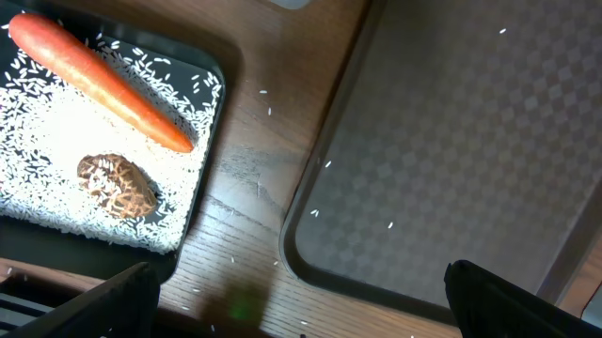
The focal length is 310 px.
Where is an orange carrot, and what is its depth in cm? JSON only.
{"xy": [49, 43], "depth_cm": 20.6}
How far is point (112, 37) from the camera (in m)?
0.231
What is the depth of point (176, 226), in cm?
26.8
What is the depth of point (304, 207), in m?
0.279
